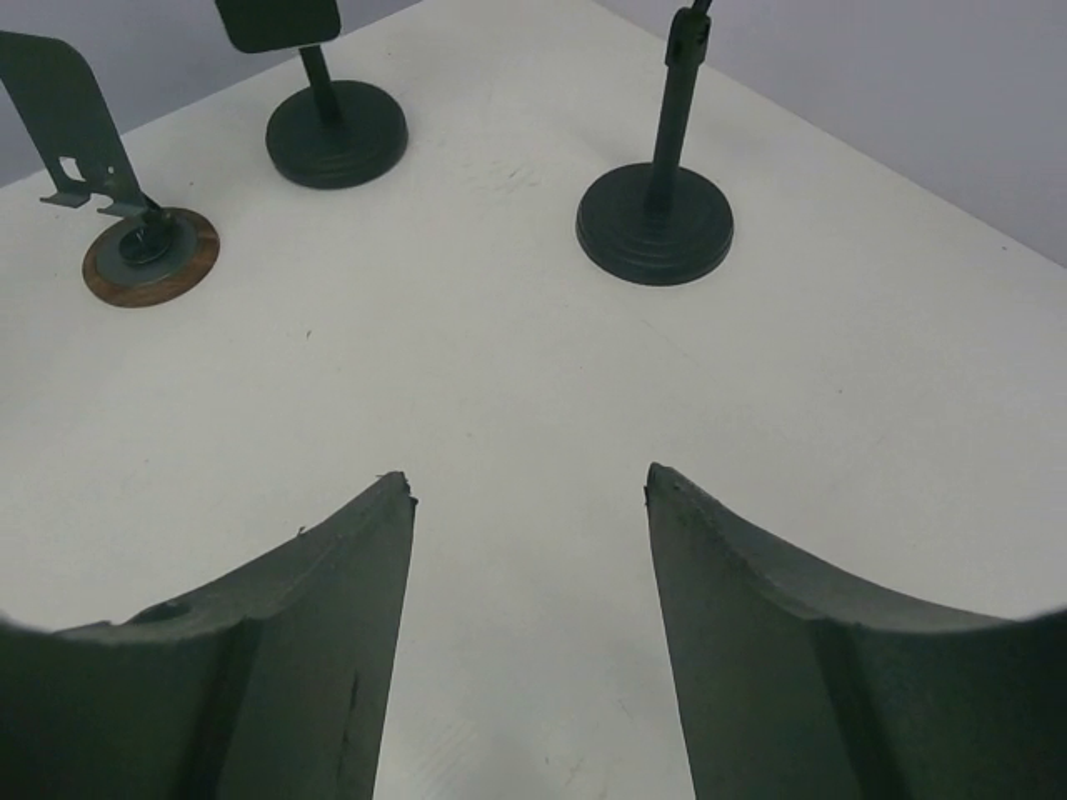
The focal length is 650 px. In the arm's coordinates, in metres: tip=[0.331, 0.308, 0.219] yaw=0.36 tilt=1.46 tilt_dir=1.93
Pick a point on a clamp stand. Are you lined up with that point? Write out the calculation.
Clamp stand: pixel (654, 220)
Where the gripper would land if lowered straight down: (537, 668)
Offset right in the picture ≈ 0.081 m
Offset up in the picture ≈ 0.292 m
Picture right, in the arm's axes = (cos(yaw), sin(yaw)) = (cos(0.36), sin(0.36)) = (0.936, 0.352)
Picture up, in the arm's axes = (-sin(yaw), cos(yaw)) = (-0.352, 0.936)
Move = offset right * picture right + offset up * picture up = 0.081 * (0.936, 0.352) + 0.292 * (-0.352, 0.936) = (-0.027, 0.302) m
Goal = tip + move = (0.331, 0.308) + (-0.027, 0.302) = (0.304, 0.610) m
Distance to move = sqrt((-0.027)^2 + 0.302^2) = 0.303 m
Lined up (within 0.02 m)? 0.303 >= 0.02, so no
